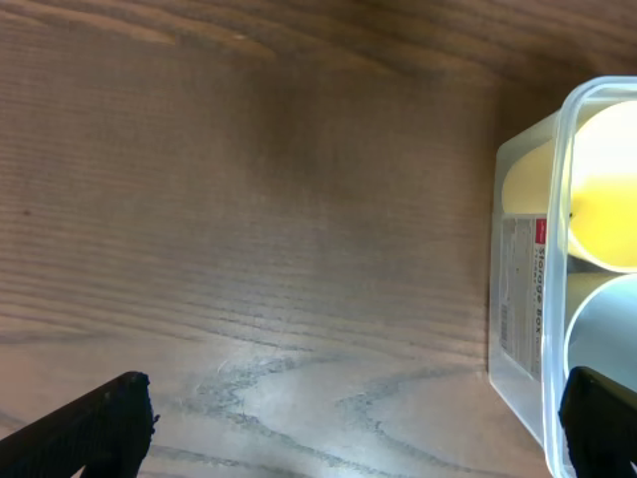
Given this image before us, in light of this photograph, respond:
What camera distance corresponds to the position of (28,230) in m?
0.269

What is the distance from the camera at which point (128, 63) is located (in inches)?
10.47

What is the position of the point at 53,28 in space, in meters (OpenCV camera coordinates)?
(-0.156, -0.124, 0.264)

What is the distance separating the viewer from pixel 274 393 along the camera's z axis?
27.7 centimetres

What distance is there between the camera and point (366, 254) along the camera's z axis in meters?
0.274

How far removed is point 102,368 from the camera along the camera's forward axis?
0.899 ft

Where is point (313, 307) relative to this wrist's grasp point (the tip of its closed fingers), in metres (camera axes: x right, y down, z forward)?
(-0.008, 0.009, 0.180)

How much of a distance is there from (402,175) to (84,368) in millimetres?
231

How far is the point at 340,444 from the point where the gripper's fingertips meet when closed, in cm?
21.0

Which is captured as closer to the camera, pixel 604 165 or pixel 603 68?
pixel 604 165

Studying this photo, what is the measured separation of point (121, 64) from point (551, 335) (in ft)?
0.908

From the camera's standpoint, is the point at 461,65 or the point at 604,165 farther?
the point at 461,65

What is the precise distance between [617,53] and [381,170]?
0.177 meters

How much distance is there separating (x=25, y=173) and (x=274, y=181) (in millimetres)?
147

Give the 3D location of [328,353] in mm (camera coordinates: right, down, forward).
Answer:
(7, 74, 277)

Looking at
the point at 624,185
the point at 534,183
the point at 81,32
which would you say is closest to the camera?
the point at 534,183

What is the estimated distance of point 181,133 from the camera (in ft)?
0.881

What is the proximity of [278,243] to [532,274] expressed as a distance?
0.148m

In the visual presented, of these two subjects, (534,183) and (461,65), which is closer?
(534,183)

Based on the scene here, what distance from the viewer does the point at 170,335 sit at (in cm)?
27.4

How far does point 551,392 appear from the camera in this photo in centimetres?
17.7

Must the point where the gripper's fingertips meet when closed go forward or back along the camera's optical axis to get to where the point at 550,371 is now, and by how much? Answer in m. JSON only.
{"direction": "forward", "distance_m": 0.084}

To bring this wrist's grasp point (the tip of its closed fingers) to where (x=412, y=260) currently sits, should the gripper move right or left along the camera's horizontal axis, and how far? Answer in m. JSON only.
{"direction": "right", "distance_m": 0.055}

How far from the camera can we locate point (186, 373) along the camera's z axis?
276mm

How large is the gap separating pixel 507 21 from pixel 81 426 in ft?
0.999

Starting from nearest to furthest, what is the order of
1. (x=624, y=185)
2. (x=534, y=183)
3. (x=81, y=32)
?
(x=534, y=183), (x=624, y=185), (x=81, y=32)

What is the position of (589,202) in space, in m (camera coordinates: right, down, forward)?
(0.167, -0.023, 0.253)
